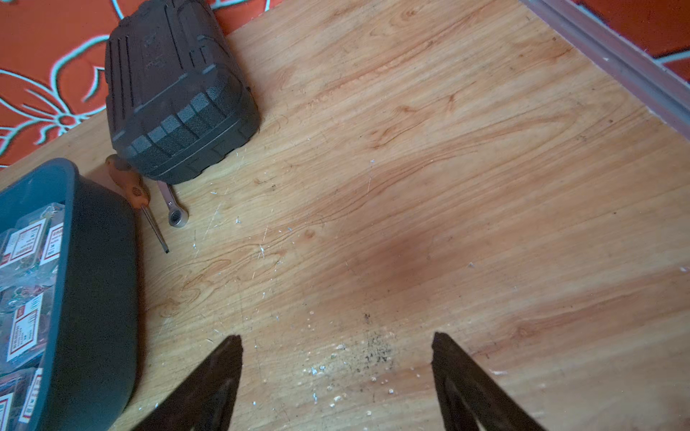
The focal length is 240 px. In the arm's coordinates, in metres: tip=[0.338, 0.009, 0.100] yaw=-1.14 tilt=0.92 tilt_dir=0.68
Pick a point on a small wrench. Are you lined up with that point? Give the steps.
Small wrench: pixel (173, 212)
Spot straight below the gripper: (376, 339)
Offset right in the image: about -0.210 m
Offset up in the image: about 0.109 m
Image right, in the arm's axes = (cos(yaw), sin(yaw)) = (cos(-1.14), sin(-1.14)) = (0.418, -0.909)
Image up, in the arm's axes = (-sin(yaw), cos(yaw)) = (0.909, 0.418)
Move = offset right * image right + offset up * image up = -0.210 * (0.418, -0.909) + 0.109 * (0.909, 0.418) = (0.011, 0.236) m
Target = tip + move = (0.338, 0.009) + (0.011, 0.236) = (0.349, 0.245) m
Distance to move = sqrt(0.011^2 + 0.236^2) = 0.236 m
Lined up (within 0.02 m)? 0.236 >= 0.02, so no
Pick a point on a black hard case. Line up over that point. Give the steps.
Black hard case: pixel (175, 93)
Spot straight below the gripper: (376, 339)
Offset right in the image: about -0.165 m
Offset up in the image: about 0.190 m
Image right, in the arm's axes = (cos(yaw), sin(yaw)) = (cos(-1.14), sin(-1.14)) = (0.418, -0.909)
Image up, in the arm's axes = (-sin(yaw), cos(yaw)) = (0.909, 0.418)
Move = offset right * image right + offset up * image up = -0.165 * (0.418, -0.909) + 0.190 * (0.909, 0.418) = (0.104, 0.229) m
Target = tip + move = (0.338, 0.009) + (0.104, 0.229) = (0.442, 0.238) m
Distance to move = sqrt(0.104^2 + 0.229^2) = 0.252 m
Lined up before the move (within 0.02 m)? 0.252 >= 0.02, so no
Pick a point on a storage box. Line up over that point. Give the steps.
Storage box: pixel (93, 280)
Spot straight below the gripper: (376, 339)
Offset right in the image: about -0.216 m
Offset up in the image: about 0.035 m
Image right, in the arm's axes = (cos(yaw), sin(yaw)) = (cos(-1.14), sin(-1.14)) = (0.418, -0.909)
Image up, in the arm's axes = (-sin(yaw), cos(yaw)) = (0.909, 0.418)
Move = offset right * image right + offset up * image up = -0.216 * (0.418, -0.909) + 0.035 * (0.909, 0.418) = (-0.058, 0.211) m
Target = tip + move = (0.338, 0.009) + (-0.058, 0.211) = (0.280, 0.220) m
Distance to move = sqrt((-0.058)^2 + 0.211^2) = 0.219 m
Lined up before the move (within 0.02 m)? 0.219 >= 0.02, so no
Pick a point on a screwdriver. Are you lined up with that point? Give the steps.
Screwdriver: pixel (138, 191)
Spot straight below the gripper: (376, 339)
Offset right in the image: about -0.268 m
Offset up in the image: about 0.138 m
Image right, in the arm's axes = (cos(yaw), sin(yaw)) = (cos(-1.14), sin(-1.14)) = (0.418, -0.909)
Image up, in the arm's axes = (-sin(yaw), cos(yaw)) = (0.909, 0.418)
Move = offset right * image right + offset up * image up = -0.268 * (0.418, -0.909) + 0.138 * (0.909, 0.418) = (0.013, 0.301) m
Target = tip + move = (0.338, 0.009) + (0.013, 0.301) = (0.351, 0.310) m
Distance to move = sqrt(0.013^2 + 0.301^2) = 0.301 m
Lined up (within 0.02 m)? 0.301 >= 0.02, so no
